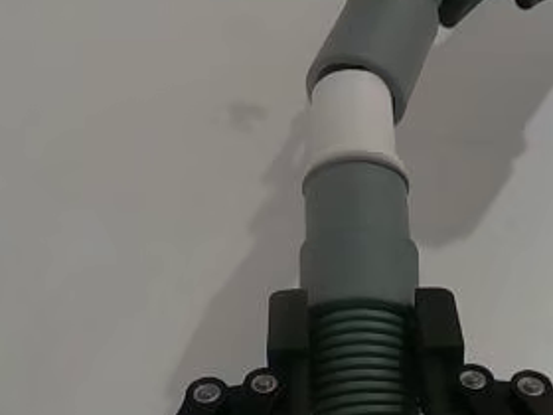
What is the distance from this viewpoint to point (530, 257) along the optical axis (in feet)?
1.02

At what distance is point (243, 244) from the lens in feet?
1.07

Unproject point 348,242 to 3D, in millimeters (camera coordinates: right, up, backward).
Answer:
(16, -8, -169)

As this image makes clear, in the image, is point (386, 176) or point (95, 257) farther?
point (95, 257)

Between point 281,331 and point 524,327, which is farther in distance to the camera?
point 524,327

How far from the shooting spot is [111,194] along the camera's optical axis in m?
0.34

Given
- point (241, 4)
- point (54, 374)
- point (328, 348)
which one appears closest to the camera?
point (328, 348)

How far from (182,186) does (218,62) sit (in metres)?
0.08

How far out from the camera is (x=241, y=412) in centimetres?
14.7

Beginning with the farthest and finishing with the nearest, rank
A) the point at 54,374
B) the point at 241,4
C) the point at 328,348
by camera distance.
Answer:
the point at 241,4
the point at 54,374
the point at 328,348

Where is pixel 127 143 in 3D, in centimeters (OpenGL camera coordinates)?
(-6.8, 2.9, -36.5)

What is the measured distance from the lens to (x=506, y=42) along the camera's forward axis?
15.57 inches

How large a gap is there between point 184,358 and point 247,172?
0.10 meters

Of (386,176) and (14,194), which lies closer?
(386,176)

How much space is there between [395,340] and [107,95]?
0.26 m

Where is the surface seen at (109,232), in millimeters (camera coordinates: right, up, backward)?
(-69, -11, -332)

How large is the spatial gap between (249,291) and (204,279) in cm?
1.9

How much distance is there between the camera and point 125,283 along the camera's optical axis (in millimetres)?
315

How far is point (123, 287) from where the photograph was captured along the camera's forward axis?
31.4 centimetres

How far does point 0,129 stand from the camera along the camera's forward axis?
1.218ft

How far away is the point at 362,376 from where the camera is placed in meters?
0.16

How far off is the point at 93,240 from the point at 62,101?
8.8cm

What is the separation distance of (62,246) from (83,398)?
2.80 inches
